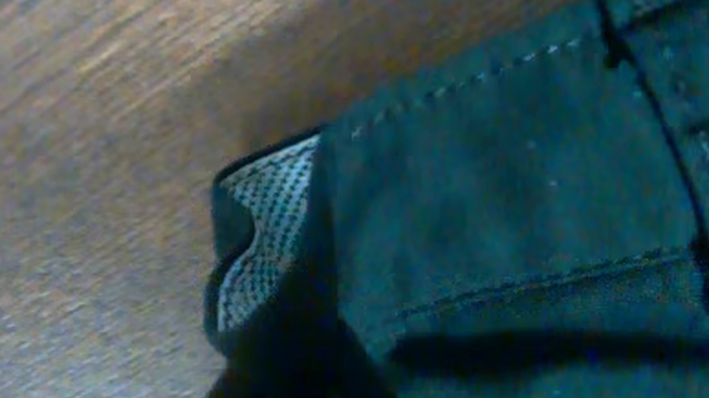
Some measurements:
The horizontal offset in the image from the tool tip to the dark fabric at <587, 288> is 2 in right.
